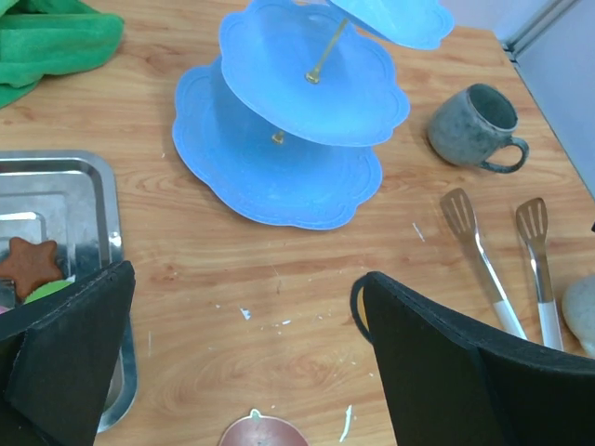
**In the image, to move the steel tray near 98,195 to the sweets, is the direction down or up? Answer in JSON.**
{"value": "down"}

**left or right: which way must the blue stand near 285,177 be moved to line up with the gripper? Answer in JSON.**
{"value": "left"}

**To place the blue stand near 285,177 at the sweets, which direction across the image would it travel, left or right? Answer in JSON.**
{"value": "left"}

